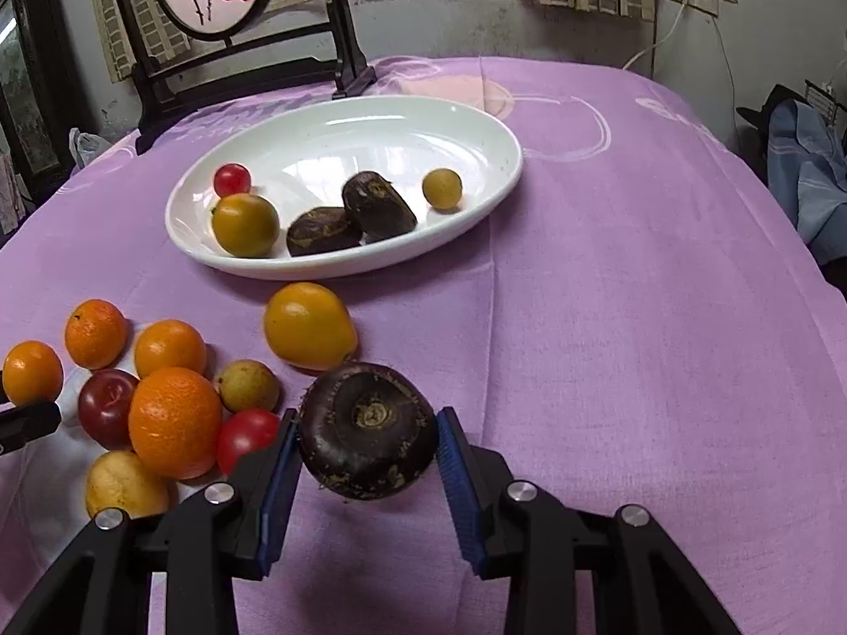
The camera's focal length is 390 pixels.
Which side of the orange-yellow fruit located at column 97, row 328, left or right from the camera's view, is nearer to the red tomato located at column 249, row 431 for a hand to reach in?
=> Right.
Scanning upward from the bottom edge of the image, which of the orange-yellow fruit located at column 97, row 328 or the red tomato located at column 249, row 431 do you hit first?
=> The red tomato.
